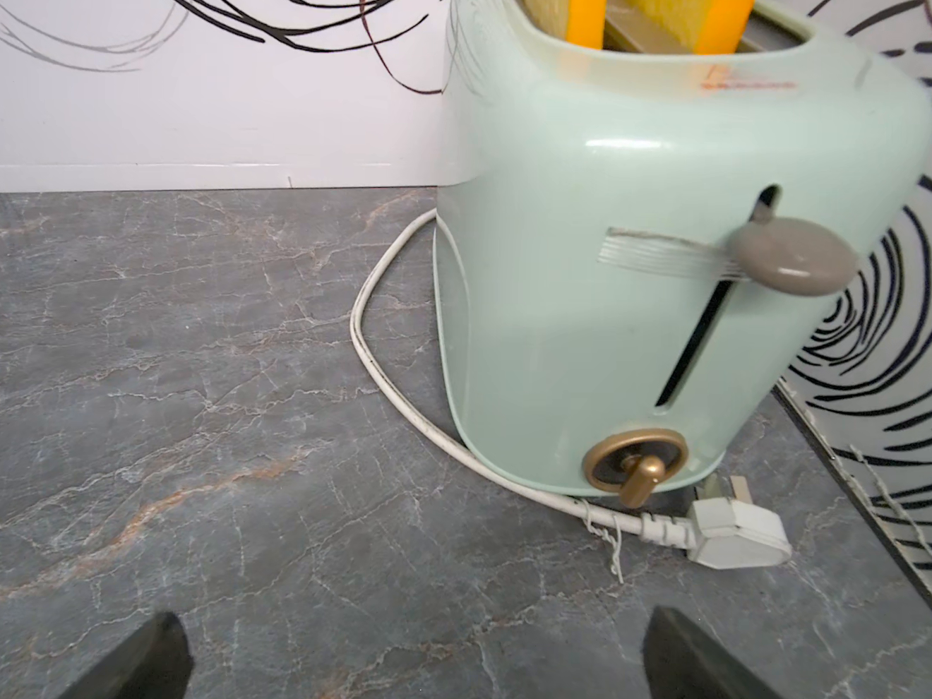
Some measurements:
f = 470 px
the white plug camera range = 7.4 in
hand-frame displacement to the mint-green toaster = right by 2.2 in, up by 2.4 in, forward by 2.5 in
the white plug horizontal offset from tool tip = right by 5.0 in
